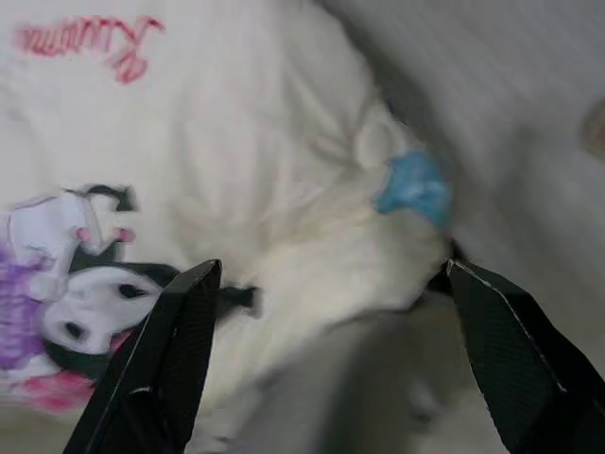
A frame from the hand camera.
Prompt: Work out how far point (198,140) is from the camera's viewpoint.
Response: approx. 23.6cm

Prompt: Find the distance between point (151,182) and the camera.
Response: approx. 24.5cm

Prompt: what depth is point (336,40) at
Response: approx. 24.0cm

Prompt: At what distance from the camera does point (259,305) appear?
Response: approx. 26.6cm

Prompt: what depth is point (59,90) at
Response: approx. 25.6cm

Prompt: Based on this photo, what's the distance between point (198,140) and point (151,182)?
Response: approx. 4.2cm

